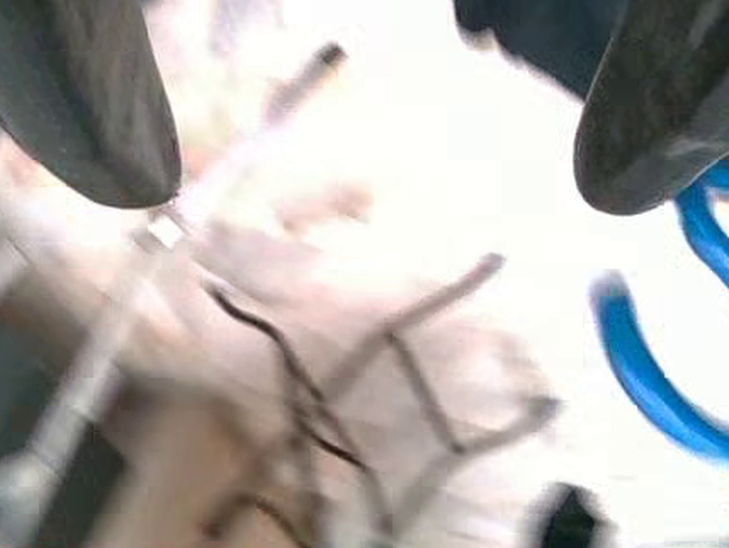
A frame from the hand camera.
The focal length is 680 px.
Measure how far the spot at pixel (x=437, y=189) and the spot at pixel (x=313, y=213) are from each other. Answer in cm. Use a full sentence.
The distance from the spot at pixel (x=437, y=189) to the spot at pixel (x=313, y=213) is 22.3 cm.

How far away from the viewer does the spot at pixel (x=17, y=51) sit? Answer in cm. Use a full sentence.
The spot at pixel (x=17, y=51) lies at roughly 6.2 cm from the camera.

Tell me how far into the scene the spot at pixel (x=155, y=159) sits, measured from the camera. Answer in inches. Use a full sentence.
The camera sees the spot at pixel (x=155, y=159) at a depth of 3.5 in.

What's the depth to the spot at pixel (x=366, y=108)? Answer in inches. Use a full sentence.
Measured from the camera, the spot at pixel (x=366, y=108) is 40.3 in away.

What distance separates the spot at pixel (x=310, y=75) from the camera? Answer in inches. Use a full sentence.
The range from the camera to the spot at pixel (x=310, y=75) is 39.6 in.

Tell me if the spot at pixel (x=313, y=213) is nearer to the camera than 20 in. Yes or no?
No.

